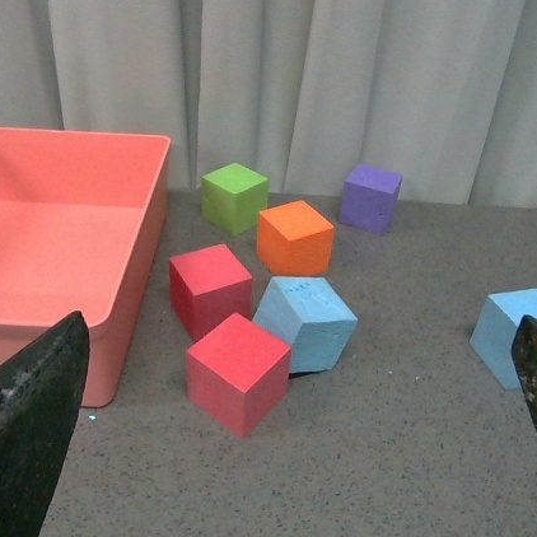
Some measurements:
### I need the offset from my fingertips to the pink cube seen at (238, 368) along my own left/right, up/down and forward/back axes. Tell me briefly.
1.7cm left, 20.3cm down and 20.2cm forward in the hand's frame.

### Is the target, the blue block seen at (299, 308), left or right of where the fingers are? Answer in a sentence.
It's right for the blue block seen at (299, 308).

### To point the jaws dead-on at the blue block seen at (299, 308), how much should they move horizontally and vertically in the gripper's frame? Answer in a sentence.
In the tool frame, pointing the fingers straight at the blue block seen at (299, 308) calls for a shift of 3.3cm right and 18.9cm down.

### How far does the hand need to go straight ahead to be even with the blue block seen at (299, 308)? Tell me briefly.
25.6cm.

